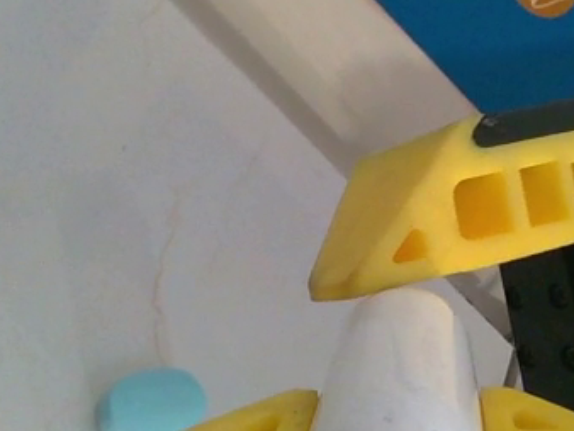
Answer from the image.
Q1. In terms of depth, which comes first from the camera: the surface at (359, 201) or the teal case seen at (151, 406)?
A1. surface at (359, 201)

Q2. Using depth, how far is the teal case seen at (151, 406) from the surface at (522, 206) (cm)? Digits only.
A2. 33.2

Q3. Distance between the surface at (7, 380) and the surface at (396, 306) please
Answer in cm. Digits only.
A3. 35.2

Q4. Determine whether the surface at (430, 141) is positioned farther from the camera than the surface at (396, 306). Write 1 for yes and 0 for no.
A4. 1

